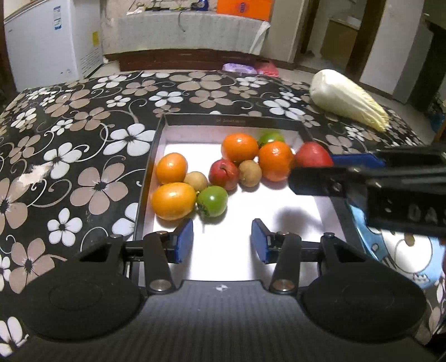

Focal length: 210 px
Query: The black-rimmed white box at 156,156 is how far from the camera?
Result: approximately 20.0 cm
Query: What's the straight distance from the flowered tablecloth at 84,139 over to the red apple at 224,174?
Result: approximately 20.9 cm
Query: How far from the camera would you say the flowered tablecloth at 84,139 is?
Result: approximately 24.4 cm
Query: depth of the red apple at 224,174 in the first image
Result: approximately 19.4 cm
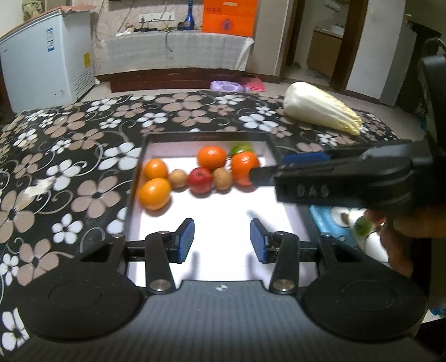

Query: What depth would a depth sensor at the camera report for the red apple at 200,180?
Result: approximately 23.4 cm
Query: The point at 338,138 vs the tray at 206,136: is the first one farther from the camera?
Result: yes
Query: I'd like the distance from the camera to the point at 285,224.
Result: approximately 22.9 cm
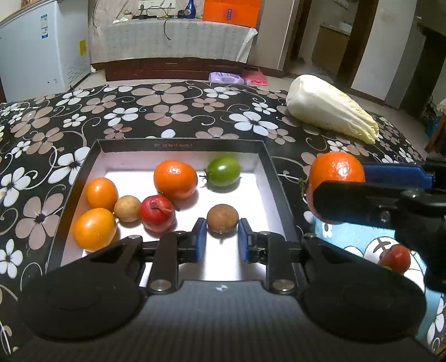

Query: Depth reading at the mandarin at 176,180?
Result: approximately 17.0 cm
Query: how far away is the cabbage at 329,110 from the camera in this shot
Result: approximately 30.3 cm
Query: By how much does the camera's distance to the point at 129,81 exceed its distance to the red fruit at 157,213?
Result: approximately 130.8 cm
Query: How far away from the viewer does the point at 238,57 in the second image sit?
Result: approximately 151.6 cm
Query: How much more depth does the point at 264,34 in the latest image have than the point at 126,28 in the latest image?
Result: approximately 50.1 cm
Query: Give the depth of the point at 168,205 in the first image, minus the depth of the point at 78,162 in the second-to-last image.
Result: -10.8 cm
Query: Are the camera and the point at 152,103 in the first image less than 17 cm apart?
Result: no
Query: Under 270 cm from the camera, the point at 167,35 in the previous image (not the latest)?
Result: yes
